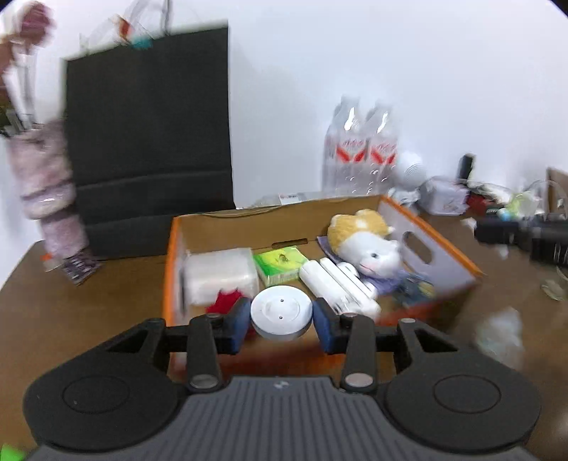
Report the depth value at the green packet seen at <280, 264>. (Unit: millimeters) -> Looks like 339 mm.
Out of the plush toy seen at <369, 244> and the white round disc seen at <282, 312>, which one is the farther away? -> Probably the plush toy.
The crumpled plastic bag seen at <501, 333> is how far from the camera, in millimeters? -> About 189 mm.
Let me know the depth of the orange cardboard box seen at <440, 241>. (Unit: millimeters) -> About 300 mm.
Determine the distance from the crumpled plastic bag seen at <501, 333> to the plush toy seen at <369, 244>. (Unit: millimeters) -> Roughly 197 mm in a straight line.
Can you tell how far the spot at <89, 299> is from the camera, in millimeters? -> The depth is 289 mm.
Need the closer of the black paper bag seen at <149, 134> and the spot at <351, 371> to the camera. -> The spot at <351, 371> is nearer.
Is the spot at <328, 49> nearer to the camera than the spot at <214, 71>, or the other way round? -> The spot at <214, 71>, by the look of it.
